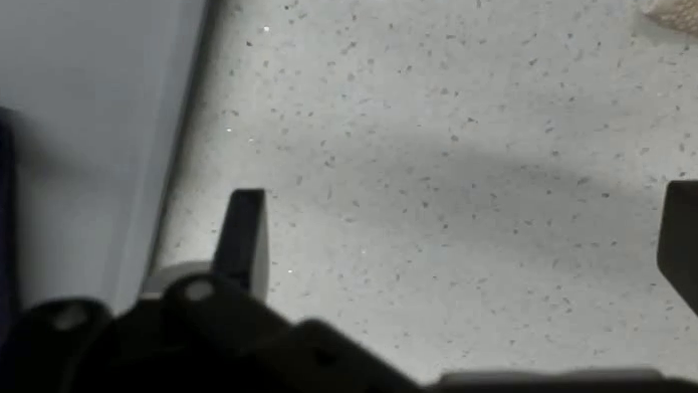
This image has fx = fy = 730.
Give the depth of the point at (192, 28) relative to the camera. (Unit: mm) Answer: 256
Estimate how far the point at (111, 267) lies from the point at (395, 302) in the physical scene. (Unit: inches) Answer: 5.2
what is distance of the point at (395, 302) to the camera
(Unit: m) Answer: 0.346
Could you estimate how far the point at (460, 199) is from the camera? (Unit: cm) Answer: 31.2
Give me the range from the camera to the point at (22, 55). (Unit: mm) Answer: 276
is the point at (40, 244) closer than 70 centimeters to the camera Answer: yes
